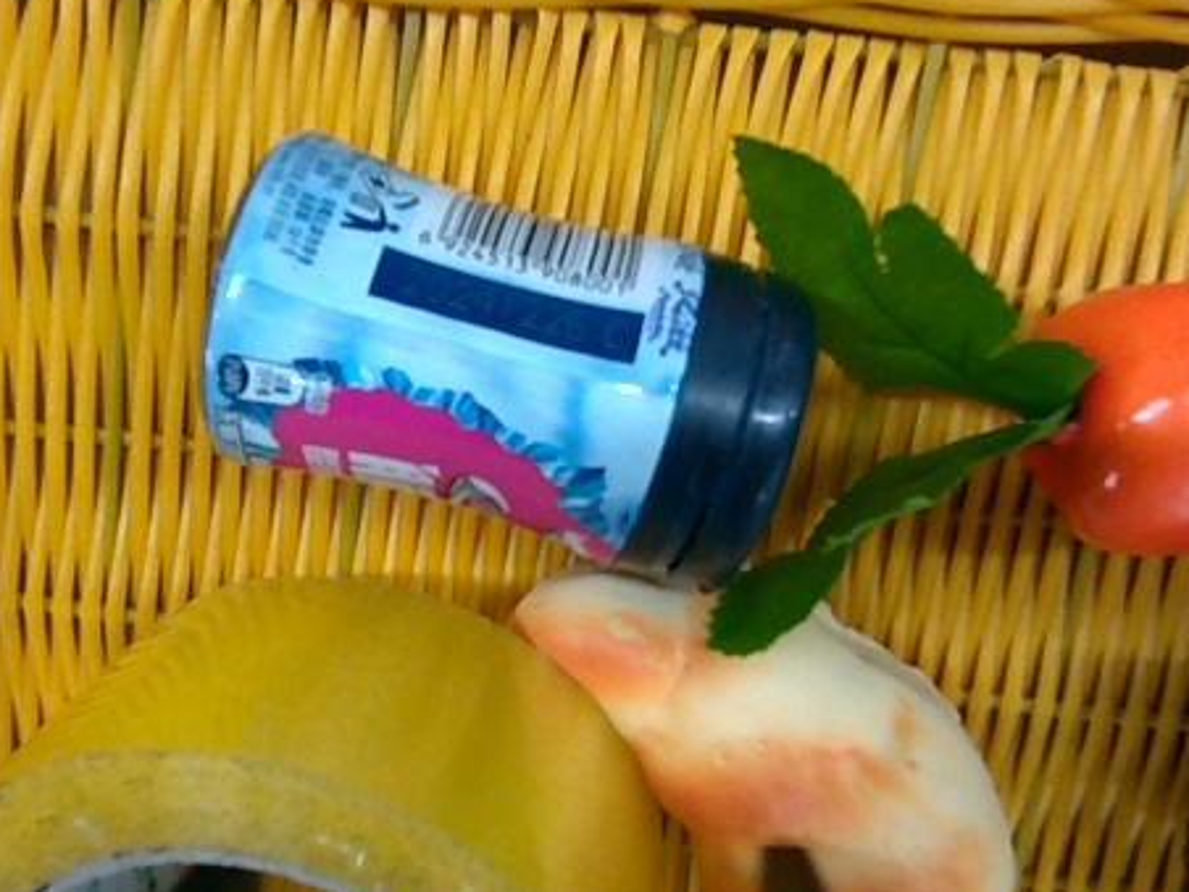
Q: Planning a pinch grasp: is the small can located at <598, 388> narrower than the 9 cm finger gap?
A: yes
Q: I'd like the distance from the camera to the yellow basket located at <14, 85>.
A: about 16.9 cm
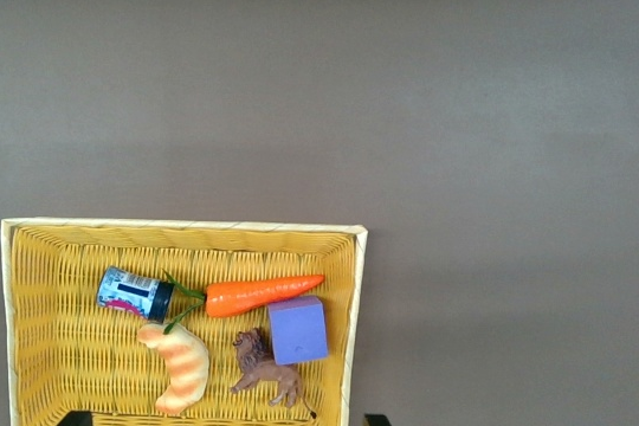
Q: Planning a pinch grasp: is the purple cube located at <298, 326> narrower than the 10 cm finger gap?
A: yes
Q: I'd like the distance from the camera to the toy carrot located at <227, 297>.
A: about 52.5 cm
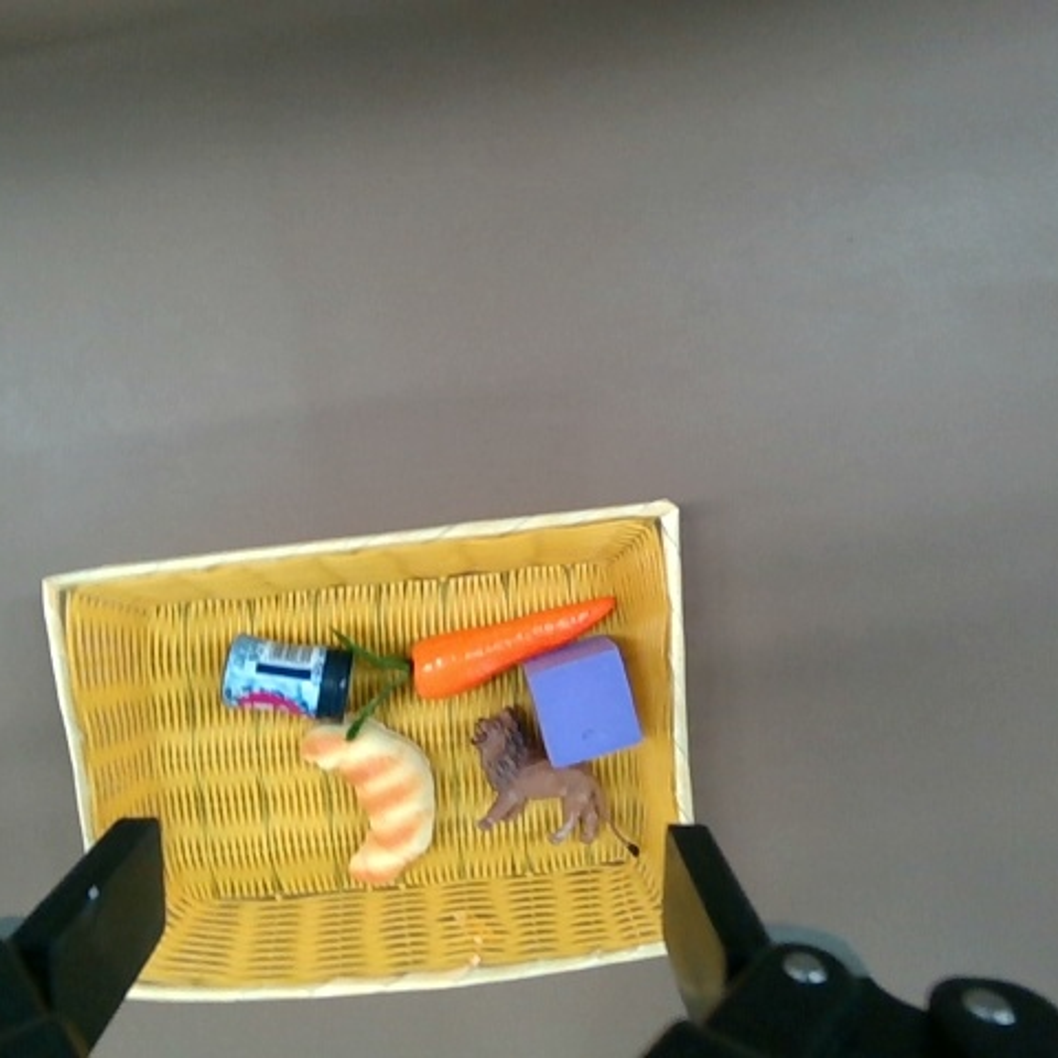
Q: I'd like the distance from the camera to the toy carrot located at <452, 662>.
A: about 55.0 cm
